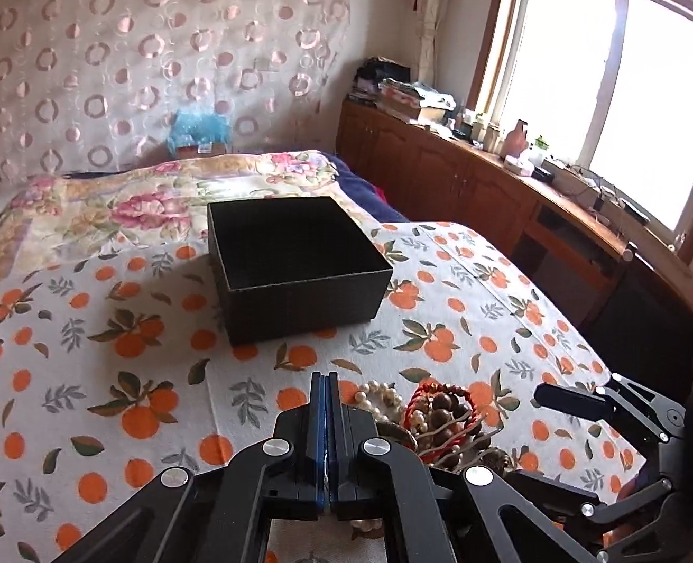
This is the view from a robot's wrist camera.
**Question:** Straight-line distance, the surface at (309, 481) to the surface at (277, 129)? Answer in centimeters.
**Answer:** 215.9 cm

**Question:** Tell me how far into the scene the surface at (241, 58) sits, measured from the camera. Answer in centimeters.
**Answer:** 153.1 cm

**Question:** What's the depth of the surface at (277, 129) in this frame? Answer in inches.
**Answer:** 75.3 in

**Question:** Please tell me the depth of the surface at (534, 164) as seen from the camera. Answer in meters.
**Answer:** 1.352 m

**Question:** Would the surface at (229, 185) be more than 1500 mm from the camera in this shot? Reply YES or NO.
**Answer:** NO

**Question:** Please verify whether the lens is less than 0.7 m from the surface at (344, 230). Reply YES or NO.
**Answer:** YES

